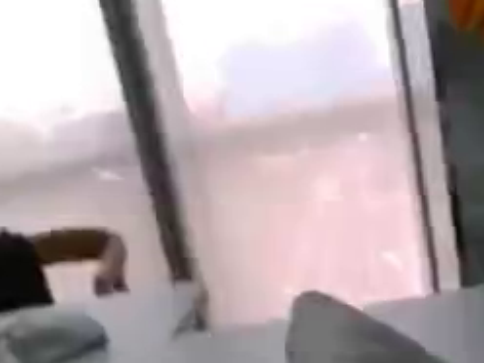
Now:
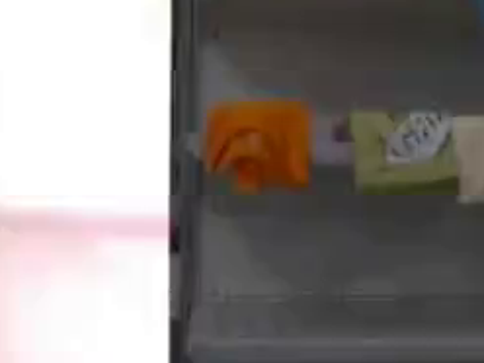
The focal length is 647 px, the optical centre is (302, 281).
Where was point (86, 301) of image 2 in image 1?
[321, 202]
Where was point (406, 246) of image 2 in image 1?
out of view
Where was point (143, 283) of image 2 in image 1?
[372, 174]
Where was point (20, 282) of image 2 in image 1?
[256, 195]
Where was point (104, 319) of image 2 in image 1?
[340, 216]
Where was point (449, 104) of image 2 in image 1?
out of view
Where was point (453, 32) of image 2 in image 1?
out of view
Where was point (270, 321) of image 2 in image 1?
out of view
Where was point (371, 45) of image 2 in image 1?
out of view
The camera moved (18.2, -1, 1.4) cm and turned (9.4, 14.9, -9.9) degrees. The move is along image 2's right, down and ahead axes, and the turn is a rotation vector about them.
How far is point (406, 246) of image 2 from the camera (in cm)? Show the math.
In image 1: out of view, so can't triangulate
Estimated depth: about 158.1 cm
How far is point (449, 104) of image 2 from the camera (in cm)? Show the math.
In image 1: out of view, so can't triangulate
Estimated depth: about 158.0 cm
